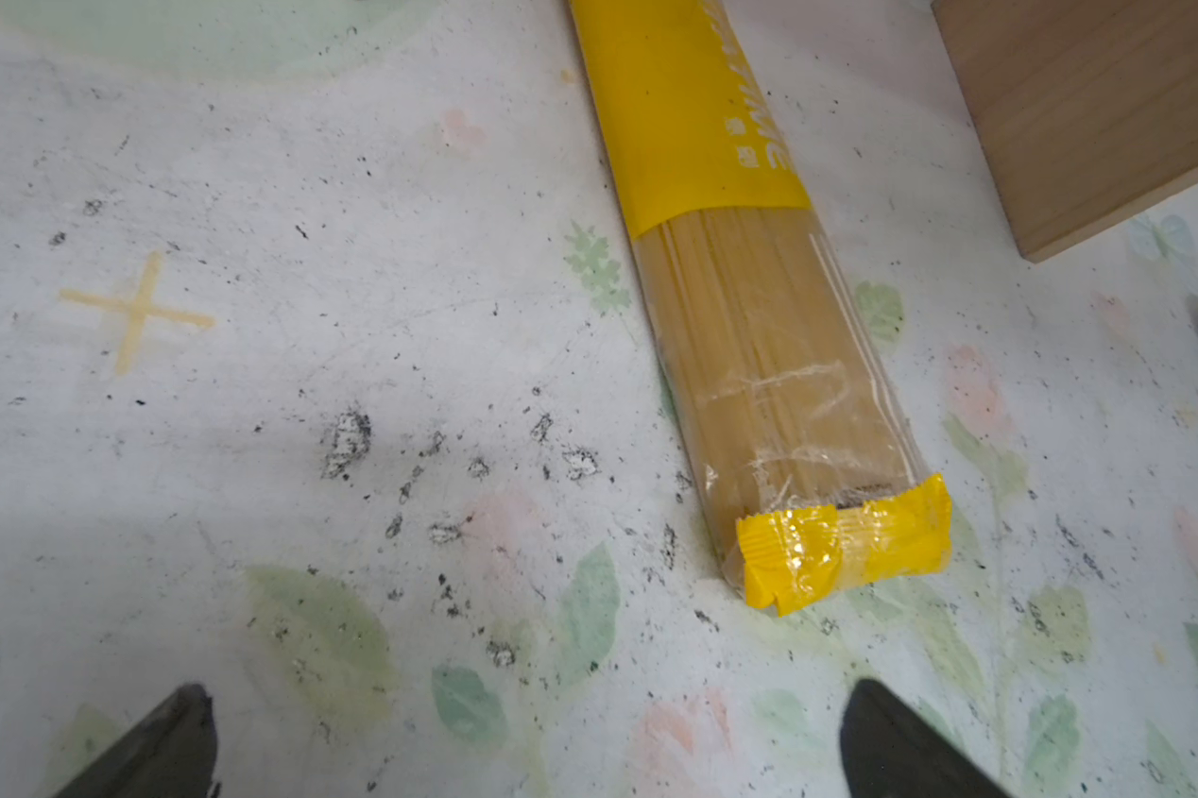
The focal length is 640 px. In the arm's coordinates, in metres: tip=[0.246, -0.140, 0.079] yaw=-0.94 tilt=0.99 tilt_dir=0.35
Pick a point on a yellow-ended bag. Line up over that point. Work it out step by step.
Yellow-ended bag: at (757, 285)
Spot straight below the gripper: (410, 722)
Offset right in the image ≈ 0.103 m
Offset up in the image ≈ 0.122 m
Image right, in the arm's axes = (cos(yaw), sin(yaw)) = (cos(-0.94), sin(-0.94)) = (0.590, -0.808)
Image up, in the arm's axes = (-sin(yaw), cos(yaw)) = (0.808, 0.590)
Move = offset right × image right + offset up × image up = 0.103 × (0.590, -0.808) + 0.122 × (0.808, 0.590) = (0.159, -0.011) m
Goal = tip + move = (0.246, -0.140) + (0.159, -0.011) = (0.405, -0.151) m
Length of the move = √(0.159² + (-0.011)²) = 0.159 m
Already lined up (within 0.02 m)? 0.159 ≥ 0.02, so no
